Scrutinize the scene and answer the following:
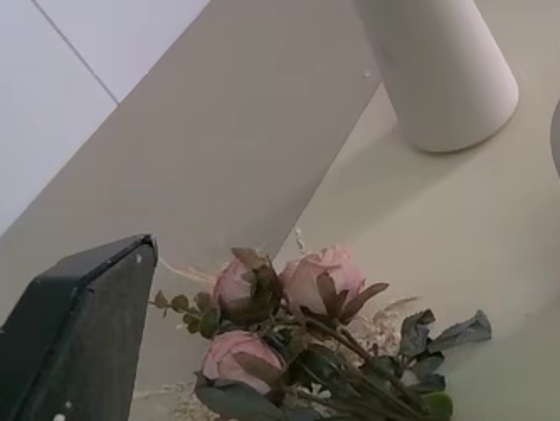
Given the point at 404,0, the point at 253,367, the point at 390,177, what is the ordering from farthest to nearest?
1. the point at 390,177
2. the point at 404,0
3. the point at 253,367

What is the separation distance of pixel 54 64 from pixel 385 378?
1.957 feet

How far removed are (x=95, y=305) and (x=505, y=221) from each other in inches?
12.50

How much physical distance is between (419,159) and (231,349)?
20.4 centimetres

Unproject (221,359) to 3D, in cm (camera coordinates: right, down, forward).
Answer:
(-2.6, 6.7, 29.7)

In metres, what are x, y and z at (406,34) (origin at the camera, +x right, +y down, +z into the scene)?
(0.073, -0.100, 0.375)

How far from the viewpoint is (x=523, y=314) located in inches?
12.28

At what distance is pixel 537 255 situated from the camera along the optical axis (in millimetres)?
332

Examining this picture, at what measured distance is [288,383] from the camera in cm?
31.0

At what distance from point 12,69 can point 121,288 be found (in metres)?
0.702

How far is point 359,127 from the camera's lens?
50.5cm

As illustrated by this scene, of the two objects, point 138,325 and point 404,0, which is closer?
point 138,325

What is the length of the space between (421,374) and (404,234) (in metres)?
0.102

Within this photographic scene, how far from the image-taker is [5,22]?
0.712 m

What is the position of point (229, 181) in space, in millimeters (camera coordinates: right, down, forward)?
(-41, -24, 548)

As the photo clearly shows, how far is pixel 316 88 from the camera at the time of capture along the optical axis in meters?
0.583

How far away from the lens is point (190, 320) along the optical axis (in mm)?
392

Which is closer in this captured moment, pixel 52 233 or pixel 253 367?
pixel 253 367

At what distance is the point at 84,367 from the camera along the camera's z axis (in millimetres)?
74

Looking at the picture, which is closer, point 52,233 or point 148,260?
point 148,260

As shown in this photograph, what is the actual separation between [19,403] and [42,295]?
0.053 feet

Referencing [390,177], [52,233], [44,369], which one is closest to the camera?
[44,369]

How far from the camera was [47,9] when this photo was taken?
0.748m
